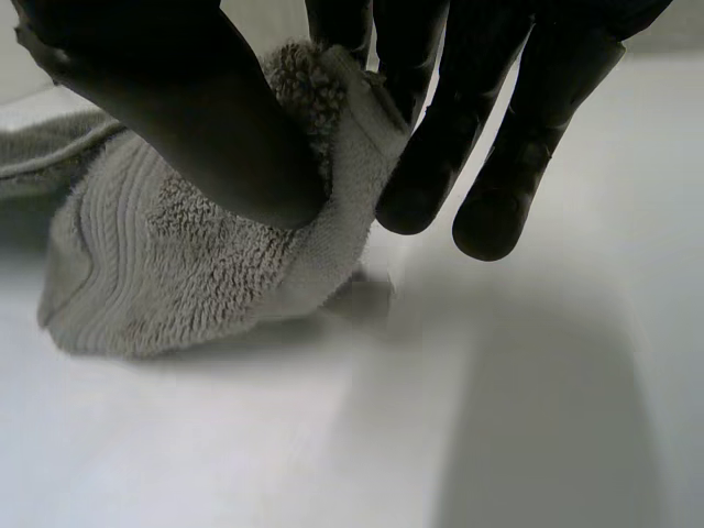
- I need to know: is the spot at pixel [286, 448] over 0.2 m from the camera?
A. Yes B. No
- B
- Tell me how much more distant the spot at pixel [161, 410] is than the spot at pixel [66, 504]. No need to be exact.
- 0.03 m
- Which is further off, the spot at pixel [449, 474] or the spot at pixel [350, 353]?
A. the spot at pixel [449, 474] B. the spot at pixel [350, 353]
- B
- Please determine how far apart the spot at pixel [66, 504] and the spot at pixel [286, 448] are.
A. 0.08 m B. 0.04 m C. 0.02 m D. 0.15 m
- A
- Find the distance between the spot at pixel [158, 481] and the camera.
A. 0.16 m B. 0.09 m
- A
- What's the z-distance of the spot at pixel [201, 509] from the camera?
A. 0.15 m B. 0.29 m
- A
- How far does the spot at pixel [350, 353] sit from the spot at pixel [161, 410]?
A. 0.04 m B. 0.08 m C. 0.02 m
- B
